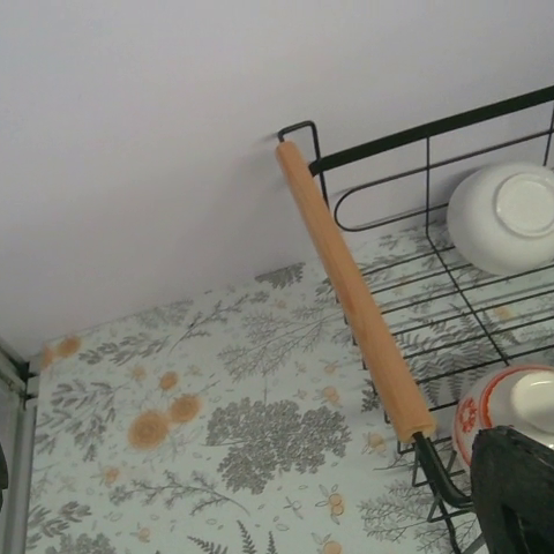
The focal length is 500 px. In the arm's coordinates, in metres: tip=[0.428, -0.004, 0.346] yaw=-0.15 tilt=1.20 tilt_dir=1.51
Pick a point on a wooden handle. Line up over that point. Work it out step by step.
Wooden handle: at (397, 389)
Going straight down, the gripper lands: below the image
Error right in the image ≈ 0.050 m
Error up in the image ≈ 0.086 m
Image right, in the arm's axes = (cos(yaw), sin(yaw)) = (cos(-0.15), sin(-0.15)) = (0.989, -0.149)
Image up, in the arm's axes = (-sin(yaw), cos(yaw)) = (0.149, 0.989)
Move = error right · image right + error up · image up = 0.050 · (0.989, -0.149) + 0.086 · (0.149, 0.989) = (0.062, 0.078) m
Target = tip + move = (0.428, -0.004) + (0.062, 0.078) = (0.490, 0.074) m
Length of the move = √(0.062² + 0.078²) = 0.100 m
Lined up before the move (within 0.02 m)? 0.100 ≥ 0.02, so no
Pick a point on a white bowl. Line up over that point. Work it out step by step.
White bowl: at (513, 204)
Going straight down, the gripper lands: below the image
Error right in the image ≈ 0.201 m
Error up in the image ≈ 0.314 m
Image right, in the arm's axes = (cos(yaw), sin(yaw)) = (cos(-0.15), sin(-0.15)) = (0.989, -0.149)
Image up, in the arm's axes = (-sin(yaw), cos(yaw)) = (0.149, 0.989)
Move = error right · image right + error up · image up = 0.201 · (0.989, -0.149) + 0.314 · (0.149, 0.989) = (0.246, 0.281) m
Target = tip + move = (0.428, -0.004) + (0.246, 0.281) = (0.674, 0.277) m
Length of the move = √(0.246² + 0.281²) = 0.373 m
Lined up before the move (within 0.02 m)? 0.373 ≥ 0.02, so no
